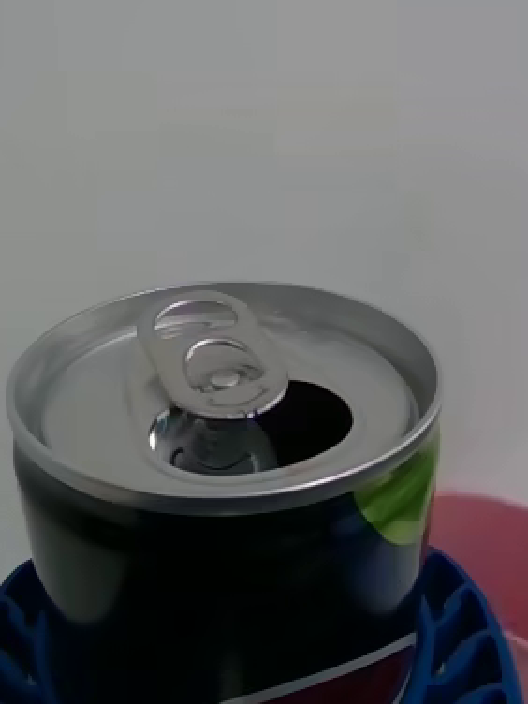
In this image, the depth of the spot at pixel x=308, y=180 is roughly 35 centimeters.
The distance from the camera to the spot at pixel x=508, y=375 is 48 centimeters.
Seen from the camera, the spot at pixel x=109, y=148 lies at a depth of 30 centimeters.
Straight-line distance, the spot at pixel x=227, y=216 to the spot at pixel x=308, y=180: 5 centimeters.
distance from the spot at pixel x=508, y=375 to the spot at pixel x=285, y=220 is roughly 21 centimeters
Measured in 3D, the distance from the spot at pixel x=270, y=244 to the spot at pixel x=109, y=148 is 9 centimeters.
From the lens, the spot at pixel x=285, y=220 is about 35 centimeters away.
